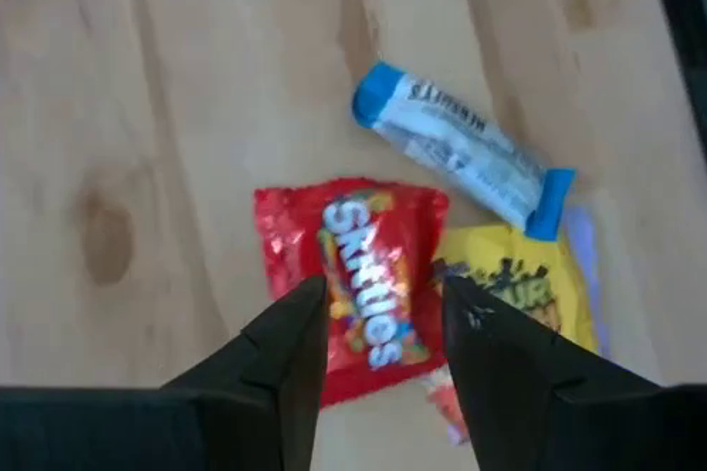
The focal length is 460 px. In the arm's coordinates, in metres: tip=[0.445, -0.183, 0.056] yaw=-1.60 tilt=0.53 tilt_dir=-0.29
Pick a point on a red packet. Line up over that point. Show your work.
Red packet: pixel (349, 229)
Spot straight below the gripper: (357, 298)
Error right in the image ≈ -0.002 m
Error up in the image ≈ 0.024 m
Image right, in the arm's axes = (cos(yaw), sin(yaw)) = (cos(-1.60), sin(-1.60)) = (-0.029, -1.000)
Image up, in the arm's axes = (-sin(yaw), cos(yaw)) = (1.000, -0.029)
Move = error right · image right + error up · image up = -0.002 · (-0.029, -1.000) + 0.024 · (1.000, -0.029) = (0.024, 0.001) m
New position = tip + move = (0.445, -0.183) + (0.024, 0.001) = (0.469, -0.182) m
Length of the move = √(0.024² + 0.001²) = 0.024 m
Lined up already (within 0.02 m)? 0.024 ≥ 0.02, so no
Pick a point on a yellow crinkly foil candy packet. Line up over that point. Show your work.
Yellow crinkly foil candy packet: pixel (523, 267)
Spot straight below the gripper: (357, 298)
Error right in the image ≈ 0.065 m
Error up in the image ≈ 0.011 m
Image right, in the arm's axes = (cos(yaw), sin(yaw)) = (cos(-1.60), sin(-1.60)) = (-0.029, -1.000)
Image up, in the arm's axes = (-sin(yaw), cos(yaw)) = (1.000, -0.029)
Move = error right · image right + error up · image up = 0.065 · (-0.029, -1.000) + 0.011 · (1.000, -0.029) = (0.009, -0.065) m
New position = tip + move = (0.445, -0.183) + (0.009, -0.065) = (0.454, -0.248) m
Length of the move = √(0.009² + (-0.065)²) = 0.066 m
Lined up already (within 0.02 m)? 0.066 ≥ 0.02, so no
